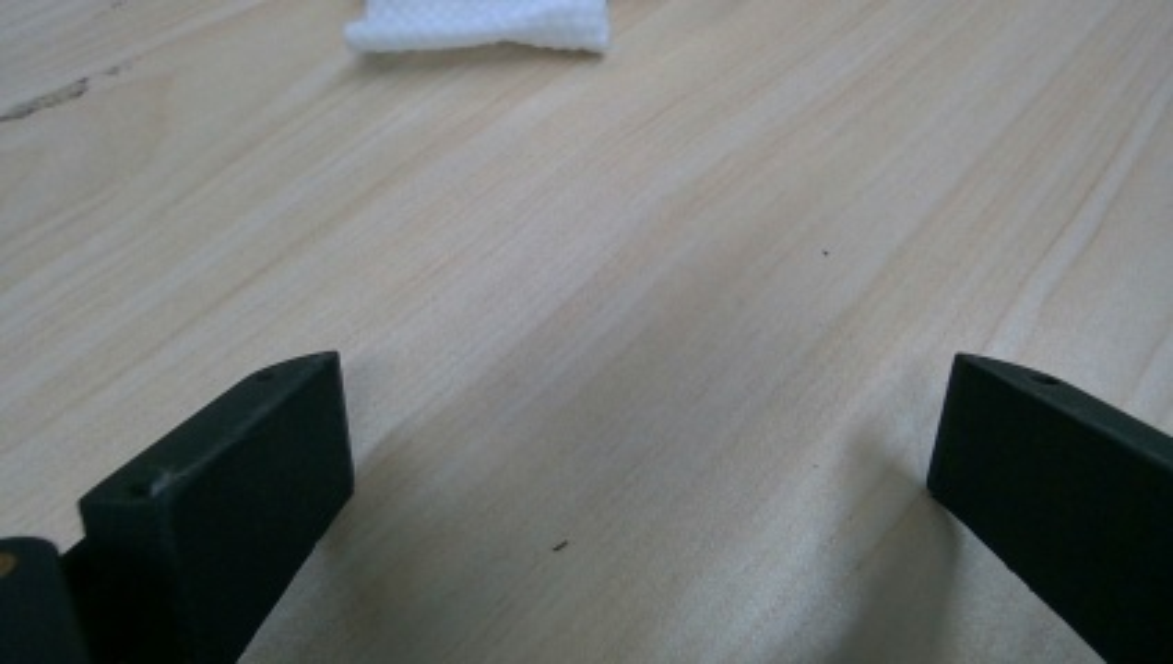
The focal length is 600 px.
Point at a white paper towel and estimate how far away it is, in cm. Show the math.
Position in the image: (560, 26)
Edge pixels: (349, 26), (607, 26)
Apparent span = 607 - 349 = 258 px
Real span ~ 5.7 cm
Distance from the camera = focal length * real span / apparent span = 600 * 5.7 / 258 = 13.3 cm
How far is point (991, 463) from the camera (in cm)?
7.6
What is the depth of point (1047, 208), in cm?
12.3
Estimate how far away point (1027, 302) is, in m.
0.113
